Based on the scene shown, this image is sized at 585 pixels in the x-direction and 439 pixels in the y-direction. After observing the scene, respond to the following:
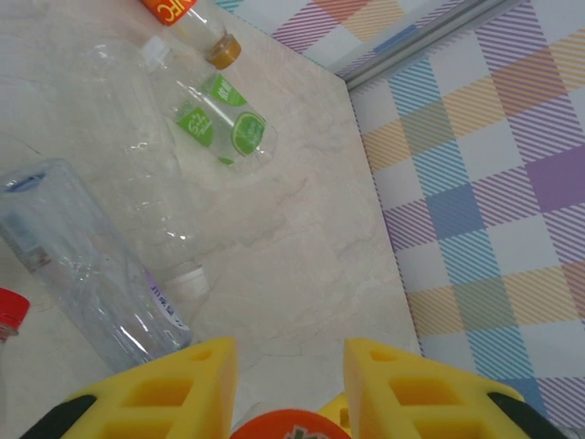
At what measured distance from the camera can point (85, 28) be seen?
32.1 cm

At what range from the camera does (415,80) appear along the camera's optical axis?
720mm

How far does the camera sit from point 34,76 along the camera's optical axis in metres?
0.274

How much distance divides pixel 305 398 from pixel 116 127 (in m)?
0.340

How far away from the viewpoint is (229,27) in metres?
0.496

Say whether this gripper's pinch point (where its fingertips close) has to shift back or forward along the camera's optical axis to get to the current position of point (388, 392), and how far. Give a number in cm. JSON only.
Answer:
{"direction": "back", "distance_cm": 3.0}

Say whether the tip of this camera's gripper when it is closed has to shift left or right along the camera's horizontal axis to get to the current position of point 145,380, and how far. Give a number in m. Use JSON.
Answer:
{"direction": "left", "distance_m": 0.028}

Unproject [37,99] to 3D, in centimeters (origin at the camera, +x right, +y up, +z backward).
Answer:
(-19.1, 9.3, -27.1)

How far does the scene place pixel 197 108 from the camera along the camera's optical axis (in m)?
0.344

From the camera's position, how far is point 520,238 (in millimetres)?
610

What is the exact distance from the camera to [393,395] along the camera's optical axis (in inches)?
2.47

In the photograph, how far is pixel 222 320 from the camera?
0.344 meters

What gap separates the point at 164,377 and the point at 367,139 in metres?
0.771

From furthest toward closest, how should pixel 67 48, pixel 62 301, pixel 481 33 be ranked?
pixel 481 33, pixel 67 48, pixel 62 301

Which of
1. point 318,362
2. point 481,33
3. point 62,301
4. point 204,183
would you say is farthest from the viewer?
point 481,33

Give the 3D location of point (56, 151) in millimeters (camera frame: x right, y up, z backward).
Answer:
(-176, 53, -271)

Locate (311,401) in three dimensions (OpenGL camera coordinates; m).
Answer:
(0.027, -0.206, -0.405)

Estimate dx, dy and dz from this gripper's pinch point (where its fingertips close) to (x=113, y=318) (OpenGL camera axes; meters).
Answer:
(-0.110, -0.027, -0.132)

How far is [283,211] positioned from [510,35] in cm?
52.3

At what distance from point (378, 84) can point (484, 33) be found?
0.209m

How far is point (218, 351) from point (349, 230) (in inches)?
20.64

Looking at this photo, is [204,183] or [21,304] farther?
[204,183]

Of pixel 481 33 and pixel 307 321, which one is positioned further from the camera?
pixel 481 33

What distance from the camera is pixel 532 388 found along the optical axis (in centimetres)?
59.9

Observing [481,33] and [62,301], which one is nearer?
[62,301]

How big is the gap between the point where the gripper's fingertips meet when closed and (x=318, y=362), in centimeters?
37.1

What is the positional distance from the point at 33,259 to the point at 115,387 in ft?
0.653
